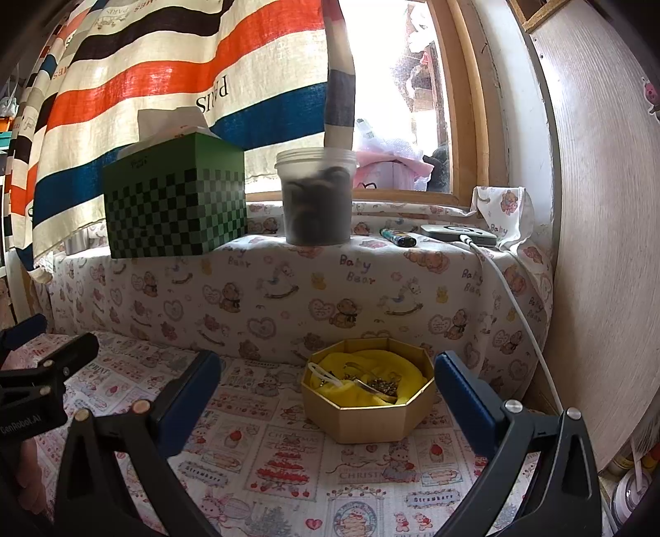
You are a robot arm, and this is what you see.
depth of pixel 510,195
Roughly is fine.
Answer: 250 millimetres.
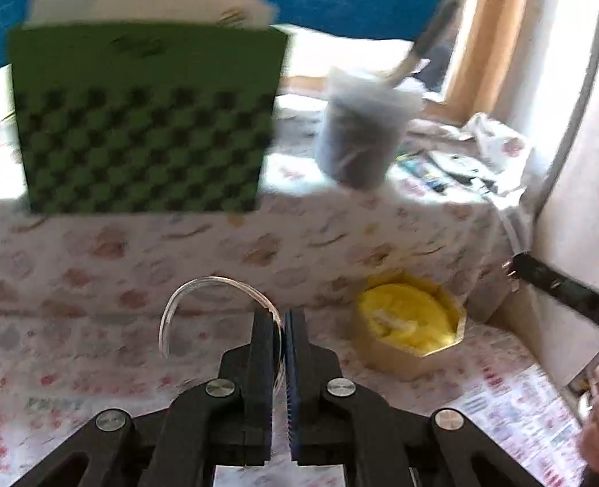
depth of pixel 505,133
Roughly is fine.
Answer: 406 millimetres.
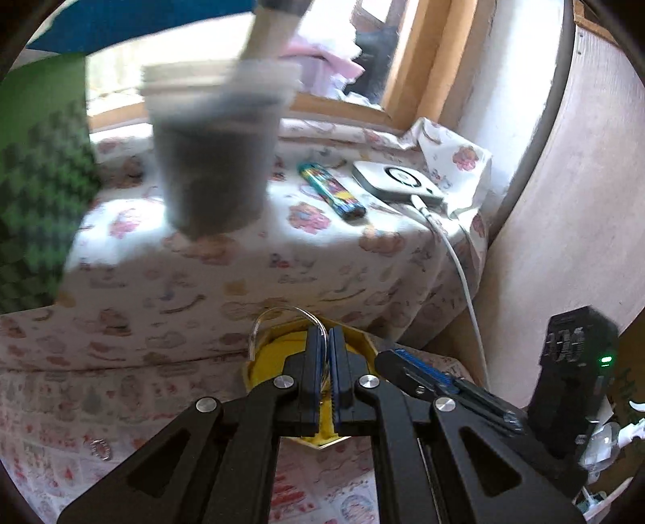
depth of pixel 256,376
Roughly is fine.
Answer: 192 millimetres.
